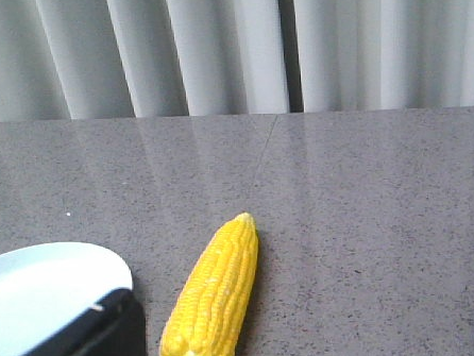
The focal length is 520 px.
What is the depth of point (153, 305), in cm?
43.6
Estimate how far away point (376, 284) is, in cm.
43.7
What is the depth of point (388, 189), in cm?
56.7
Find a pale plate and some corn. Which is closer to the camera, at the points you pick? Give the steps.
Pale plate: at (27, 291), depth: about 46.0 cm
Corn: at (202, 328), depth: about 34.5 cm
Depths: 34.5 < 46.0
Answer: corn
